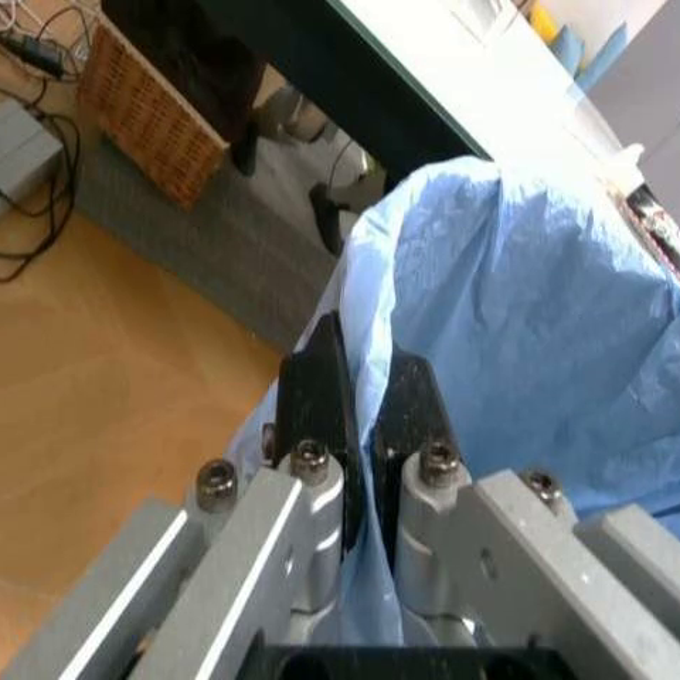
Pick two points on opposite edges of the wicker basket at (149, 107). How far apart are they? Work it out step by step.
True span ≈ 17.2 cm
Edge pixels: (114, 143), (172, 86)
Apparent span = √((172 - 114)² + (143 - 86)²) = 81 px
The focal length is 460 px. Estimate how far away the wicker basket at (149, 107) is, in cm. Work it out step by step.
Depth = focal length × true span / apparent span = 460 × 17.2 / 81 = 97.7 cm
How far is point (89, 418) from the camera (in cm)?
82.7
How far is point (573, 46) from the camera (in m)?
2.068
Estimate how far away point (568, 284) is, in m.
0.179
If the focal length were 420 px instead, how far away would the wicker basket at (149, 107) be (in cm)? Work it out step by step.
Depth = focal length × true span / apparent span = 420 × 17.2 / 81 = 89.2 cm
